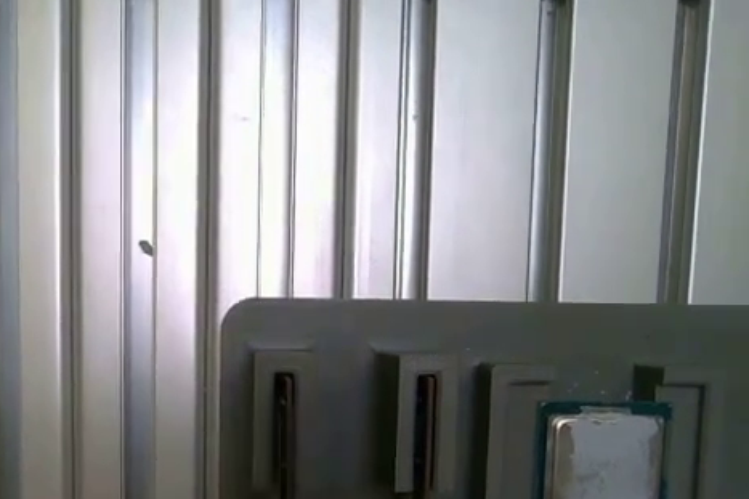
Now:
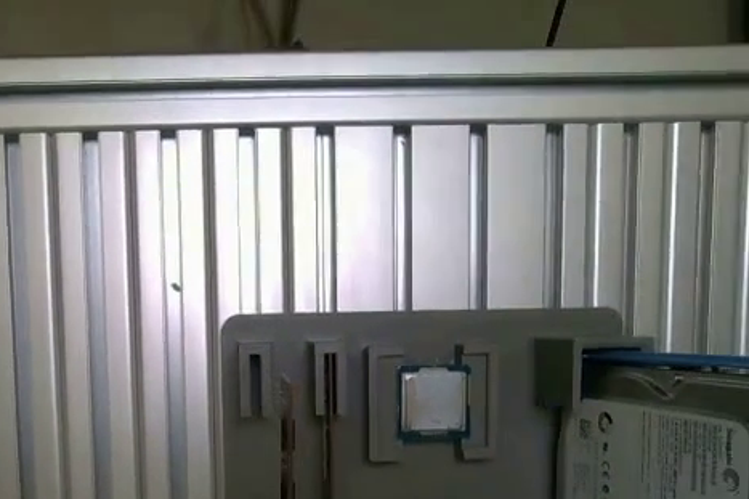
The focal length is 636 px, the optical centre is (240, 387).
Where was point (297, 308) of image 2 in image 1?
[358, 289]
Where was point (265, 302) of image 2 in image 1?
[300, 274]
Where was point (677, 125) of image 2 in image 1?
out of view
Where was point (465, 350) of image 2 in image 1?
[664, 378]
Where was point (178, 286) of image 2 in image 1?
[150, 246]
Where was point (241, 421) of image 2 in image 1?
[252, 487]
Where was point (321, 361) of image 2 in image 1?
[411, 394]
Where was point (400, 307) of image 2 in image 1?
[537, 289]
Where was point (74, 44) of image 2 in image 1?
out of view
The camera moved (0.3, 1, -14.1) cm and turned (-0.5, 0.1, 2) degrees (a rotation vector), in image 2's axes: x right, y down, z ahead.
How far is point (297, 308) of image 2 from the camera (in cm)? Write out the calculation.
Match in image 1: (358, 289)
Lens distortion: small
Corrected for the turn = (358, 289) rotated by (0.5, -0.1, -2) degrees = (353, 279)
Parallax in x = 353 - 297 = 56 px
Pixels from centre = 353 - 240 = 113 px
Depth = (focal length × move right - pixels from centre × move ahead) / parallax = (636 × 0.3 - 113 × (-14.1)) / 56 = (190.8 - (-1593.3)) / 56 = 1784.1 / 56 = 31.9 cm
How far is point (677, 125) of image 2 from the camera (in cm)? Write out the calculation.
Match in image 1: out of view, so can't triangulate
Depth ≈ 31.9 cm
